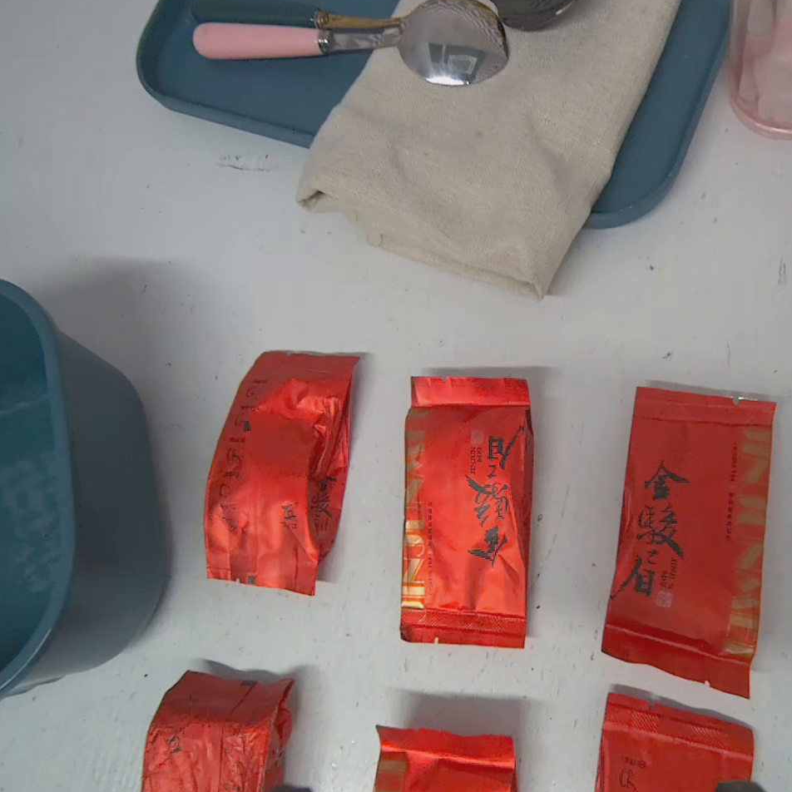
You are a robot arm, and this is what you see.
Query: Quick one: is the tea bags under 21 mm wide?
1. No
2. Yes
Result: 1
